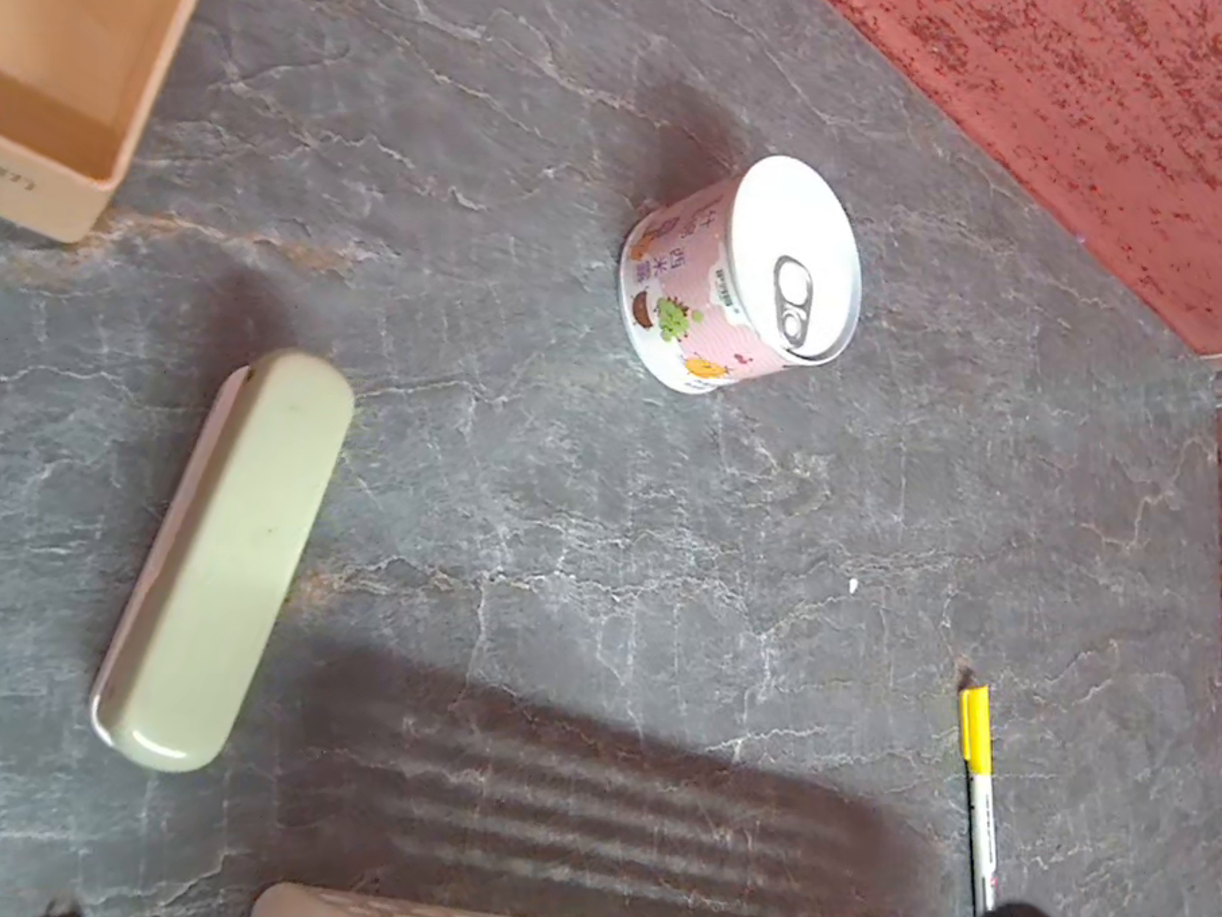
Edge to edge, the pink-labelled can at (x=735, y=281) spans 94 mm.
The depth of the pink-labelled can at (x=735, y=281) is 325 mm.
